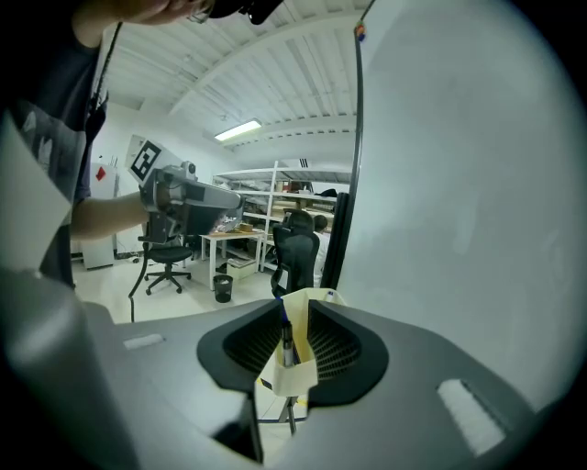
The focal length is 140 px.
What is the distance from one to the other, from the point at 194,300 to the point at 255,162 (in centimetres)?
334.1

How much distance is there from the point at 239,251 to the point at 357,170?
2912 millimetres

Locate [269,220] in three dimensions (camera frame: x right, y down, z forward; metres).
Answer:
(-0.446, -0.197, 2.304)

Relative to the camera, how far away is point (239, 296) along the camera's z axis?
5.434ft

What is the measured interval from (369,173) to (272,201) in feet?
7.19

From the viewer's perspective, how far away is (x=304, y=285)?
43.53 inches

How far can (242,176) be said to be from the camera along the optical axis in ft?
9.52

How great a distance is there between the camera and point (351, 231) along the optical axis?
22.0 centimetres

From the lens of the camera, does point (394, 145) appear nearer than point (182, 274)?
Yes

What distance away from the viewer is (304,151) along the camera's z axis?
104.79 inches

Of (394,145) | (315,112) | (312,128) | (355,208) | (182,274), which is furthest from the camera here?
(312,128)

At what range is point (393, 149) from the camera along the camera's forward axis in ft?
0.44

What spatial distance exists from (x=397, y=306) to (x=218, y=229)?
1.96 m

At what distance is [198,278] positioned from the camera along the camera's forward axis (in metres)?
1.74

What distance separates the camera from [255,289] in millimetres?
1879

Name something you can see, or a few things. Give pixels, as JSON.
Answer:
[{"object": "marker", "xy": [287, 341]}, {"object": "holder", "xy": [298, 372]}]

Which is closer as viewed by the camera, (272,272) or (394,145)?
(394,145)

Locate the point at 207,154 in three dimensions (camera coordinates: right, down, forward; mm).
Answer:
(-2015, -1785, 2613)
